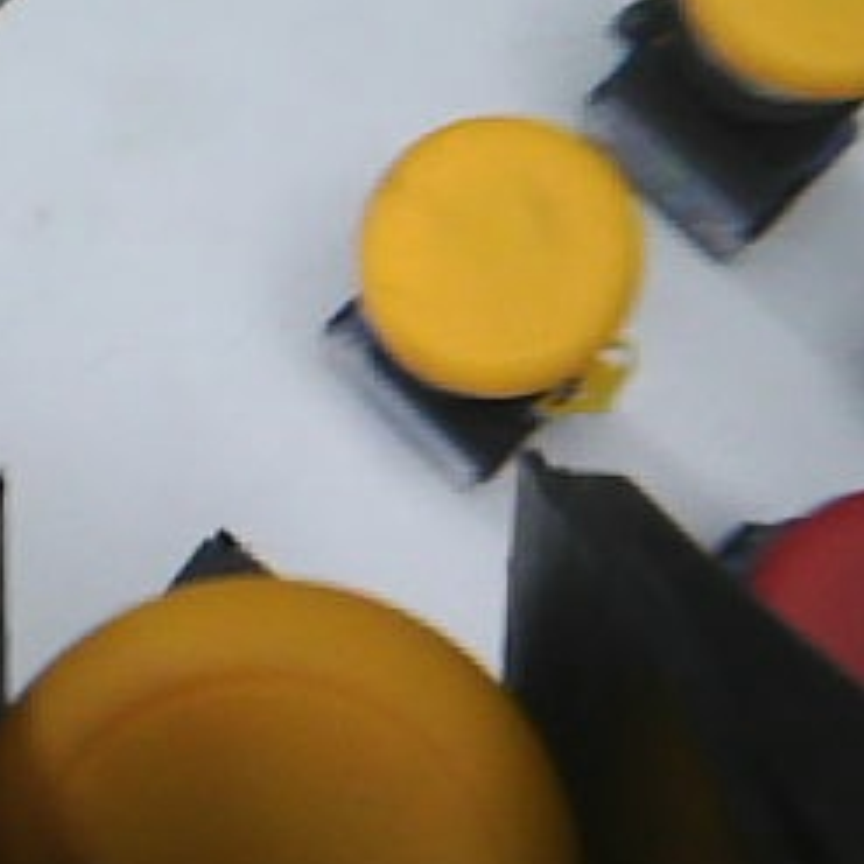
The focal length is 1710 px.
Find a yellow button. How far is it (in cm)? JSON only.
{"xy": [505, 222], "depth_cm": 22.4}
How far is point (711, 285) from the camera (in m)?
0.295
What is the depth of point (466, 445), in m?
0.257
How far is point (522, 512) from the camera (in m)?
0.130
